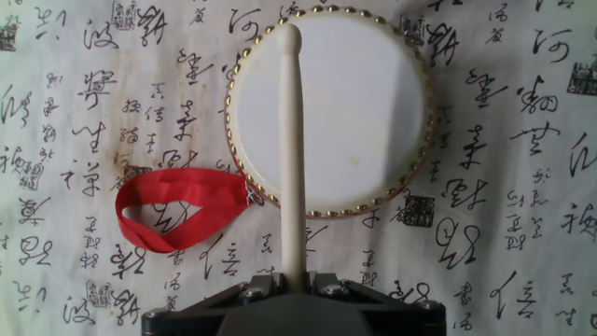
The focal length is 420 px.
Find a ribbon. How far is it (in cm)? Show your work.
Location: (212, 189)
Endpoints: (179, 169), (197, 242)
Size in the image = sqrt((197 - 179)^2 + (242 - 169)^2) = 75 px
True size: about 7.9 cm
Distance = focal length * true size / size in the image = 420 * 7.9 / 75 = 44.2 cm
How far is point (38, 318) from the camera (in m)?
0.473
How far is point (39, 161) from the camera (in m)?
0.466
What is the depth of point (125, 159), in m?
0.456
